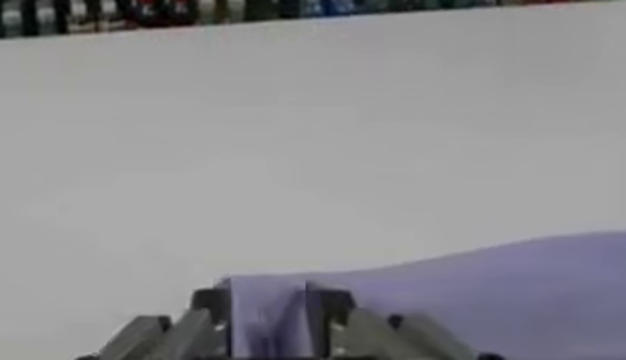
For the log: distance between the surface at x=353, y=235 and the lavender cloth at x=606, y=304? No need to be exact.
12 cm
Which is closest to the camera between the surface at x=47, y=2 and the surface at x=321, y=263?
the surface at x=321, y=263
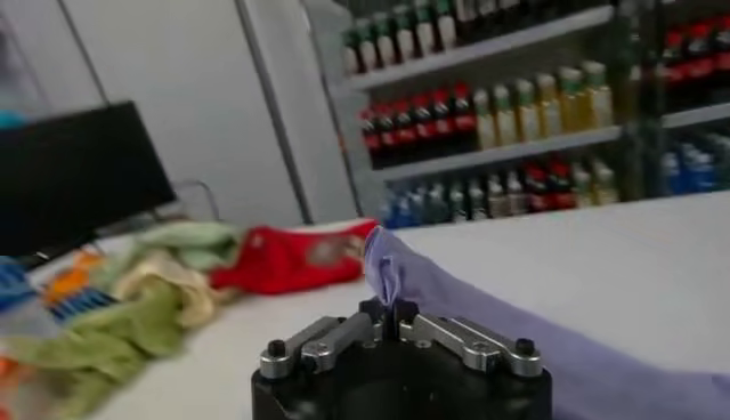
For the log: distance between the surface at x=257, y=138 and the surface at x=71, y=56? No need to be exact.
137 cm
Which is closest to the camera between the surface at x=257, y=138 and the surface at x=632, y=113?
the surface at x=632, y=113
